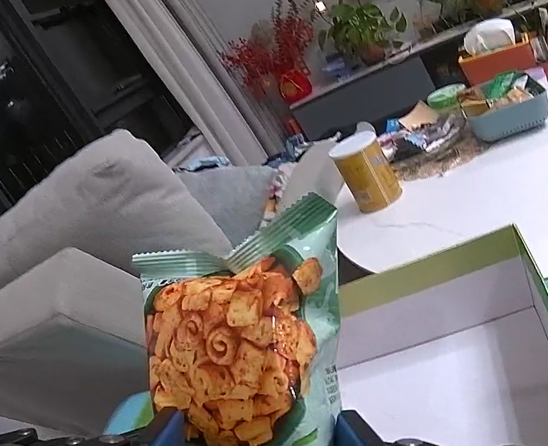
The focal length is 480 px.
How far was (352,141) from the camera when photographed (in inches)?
31.80

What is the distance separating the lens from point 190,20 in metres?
2.223

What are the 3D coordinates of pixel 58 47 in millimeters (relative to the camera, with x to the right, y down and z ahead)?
(-912, -798, 1823)

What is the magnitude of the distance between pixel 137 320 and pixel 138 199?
13.0 cm

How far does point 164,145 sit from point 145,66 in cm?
43.0

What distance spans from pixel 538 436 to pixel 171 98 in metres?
2.312

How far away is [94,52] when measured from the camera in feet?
6.598

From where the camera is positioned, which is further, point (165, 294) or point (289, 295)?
point (165, 294)

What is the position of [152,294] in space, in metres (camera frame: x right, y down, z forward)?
(-0.043, 0.025, 0.163)

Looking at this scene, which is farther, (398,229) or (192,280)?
(398,229)

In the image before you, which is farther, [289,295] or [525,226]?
[525,226]

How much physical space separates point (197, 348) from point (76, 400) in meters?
0.578

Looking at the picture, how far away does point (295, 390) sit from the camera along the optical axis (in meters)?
0.124

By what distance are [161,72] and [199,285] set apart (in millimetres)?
2190

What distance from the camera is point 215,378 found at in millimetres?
133

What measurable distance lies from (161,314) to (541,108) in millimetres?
793

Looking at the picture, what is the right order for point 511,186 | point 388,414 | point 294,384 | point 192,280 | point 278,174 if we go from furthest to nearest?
point 278,174
point 511,186
point 388,414
point 192,280
point 294,384

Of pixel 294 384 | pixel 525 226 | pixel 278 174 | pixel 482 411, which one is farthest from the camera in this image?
pixel 278 174

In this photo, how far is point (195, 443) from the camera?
0.429 ft

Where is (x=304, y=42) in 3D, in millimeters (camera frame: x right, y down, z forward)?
(153, -896, 2224)

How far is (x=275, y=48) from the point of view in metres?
2.275

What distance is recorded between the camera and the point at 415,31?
6.894ft

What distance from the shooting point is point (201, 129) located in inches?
88.35
